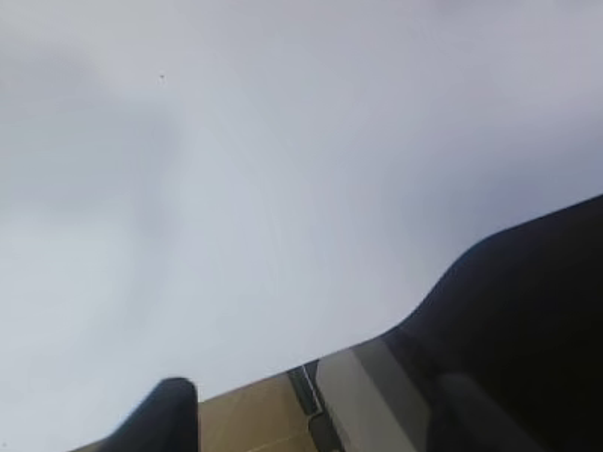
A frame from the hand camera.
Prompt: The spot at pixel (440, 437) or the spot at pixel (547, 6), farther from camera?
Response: The spot at pixel (547, 6)

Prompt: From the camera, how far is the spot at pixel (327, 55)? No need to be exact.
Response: 29 cm

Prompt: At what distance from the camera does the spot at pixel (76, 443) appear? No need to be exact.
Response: 30 cm

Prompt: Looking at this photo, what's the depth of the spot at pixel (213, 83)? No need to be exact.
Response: 29 cm

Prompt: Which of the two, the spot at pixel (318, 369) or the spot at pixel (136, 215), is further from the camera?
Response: The spot at pixel (318, 369)

